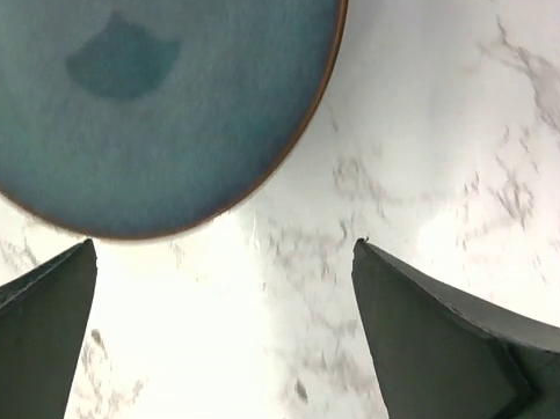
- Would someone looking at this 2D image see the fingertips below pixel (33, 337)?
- No.
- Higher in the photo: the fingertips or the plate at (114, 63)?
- The plate at (114, 63).
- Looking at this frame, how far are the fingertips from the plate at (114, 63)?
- 11.5 cm.
